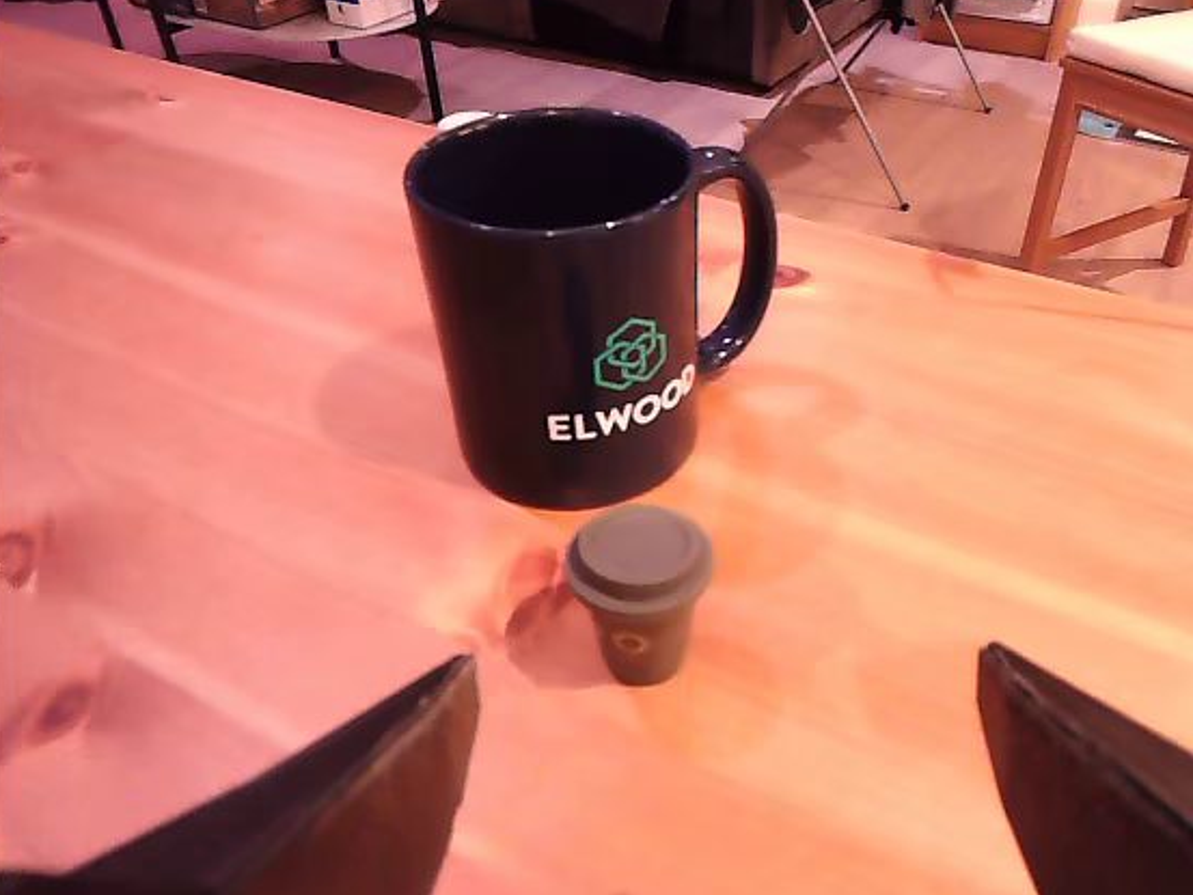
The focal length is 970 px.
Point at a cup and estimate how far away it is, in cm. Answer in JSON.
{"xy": [570, 294], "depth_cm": 25.5}
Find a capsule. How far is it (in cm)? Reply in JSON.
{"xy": [639, 594], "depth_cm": 22.9}
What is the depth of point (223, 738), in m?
0.244
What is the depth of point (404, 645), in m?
0.266
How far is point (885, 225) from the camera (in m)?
2.039
